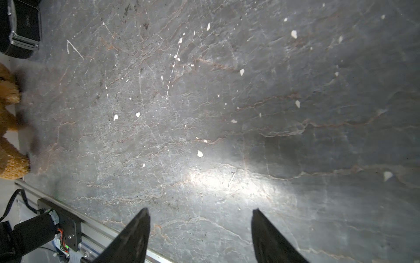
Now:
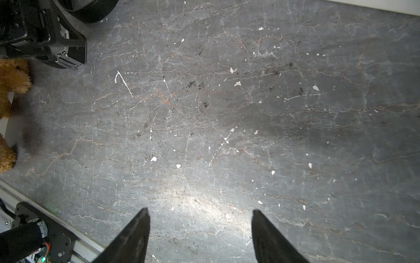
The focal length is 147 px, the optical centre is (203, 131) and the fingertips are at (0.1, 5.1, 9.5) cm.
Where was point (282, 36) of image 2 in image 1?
out of view
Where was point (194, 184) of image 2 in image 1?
[157, 128]
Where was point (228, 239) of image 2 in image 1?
[207, 182]
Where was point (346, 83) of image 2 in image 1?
out of view
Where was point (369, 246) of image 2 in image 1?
out of view
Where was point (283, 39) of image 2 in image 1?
out of view
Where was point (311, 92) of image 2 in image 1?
out of view
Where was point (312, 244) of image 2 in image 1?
[322, 156]
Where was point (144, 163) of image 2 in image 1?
[109, 125]
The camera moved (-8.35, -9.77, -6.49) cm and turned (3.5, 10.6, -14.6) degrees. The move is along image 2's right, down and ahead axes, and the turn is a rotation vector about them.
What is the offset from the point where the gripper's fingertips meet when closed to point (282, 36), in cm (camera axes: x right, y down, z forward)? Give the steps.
Match in image 1: out of view, so can't triangulate
Estimated depth ≈ 23.3 cm
Right of the camera ≈ 12.5 cm
Down from the camera ≈ -14.1 cm
From the fingertips = (right, down, depth) - fingertips = (12.5, -14.1, 23.3) - (0.1, 5.1, 9.5) = (12.4, -19.2, 13.8) cm
Between the fingers? no
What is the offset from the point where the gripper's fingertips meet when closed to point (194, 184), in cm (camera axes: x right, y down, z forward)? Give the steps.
Match in image 1: (157, 128)
Lens distortion: small
Corrected for the turn = (157, 128) rotated by (-3.5, -10.6, 14.6) degrees = (127, 121)
Disparity in x = 127 - 194 = -67 px
Pixels from centre = 127 - 203 = -76 px
Depth = (focal length × move right - pixels from centre × move ahead) / disparity = (147 × (-8.35) - (-76) × (-6.49)) / (-67) = (-1227.45 - 493.24) / (-67) = -1720.69 / (-67) = 25.7 cm
Right of the camera ≈ -1.7 cm
Down from the camera ≈ 8.5 cm
From the fingertips = (right, down, depth) - fingertips = (-1.7, 8.5, 25.7) - (0.1, 5.1, 9.5) = (-1.8, 3.4, 16.2) cm
Between the fingers? no
